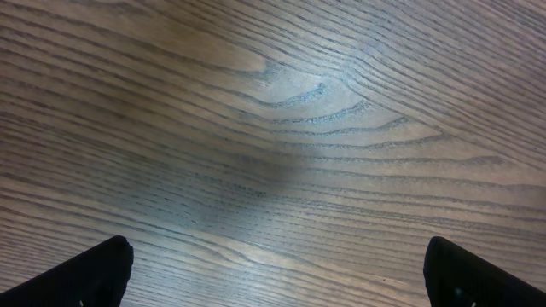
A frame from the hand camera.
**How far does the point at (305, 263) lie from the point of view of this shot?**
21.0 cm

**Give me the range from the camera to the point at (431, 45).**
17.8 cm

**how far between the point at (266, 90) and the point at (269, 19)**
4.2 cm

